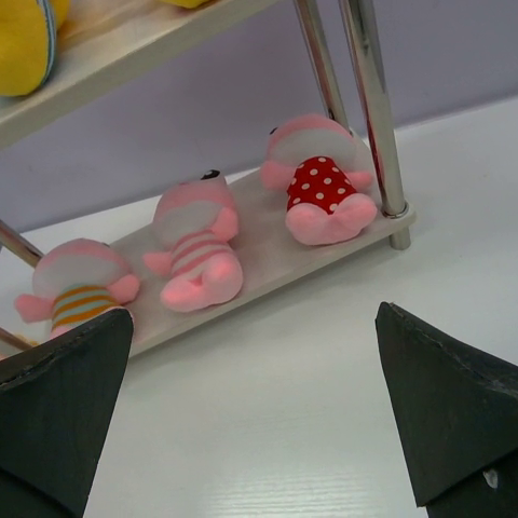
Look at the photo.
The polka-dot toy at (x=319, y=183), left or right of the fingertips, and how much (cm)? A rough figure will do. right: 6cm
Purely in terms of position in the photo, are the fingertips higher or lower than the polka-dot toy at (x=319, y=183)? lower
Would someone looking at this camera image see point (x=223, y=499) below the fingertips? yes
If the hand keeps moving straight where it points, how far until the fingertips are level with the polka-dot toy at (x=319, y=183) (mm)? 277mm
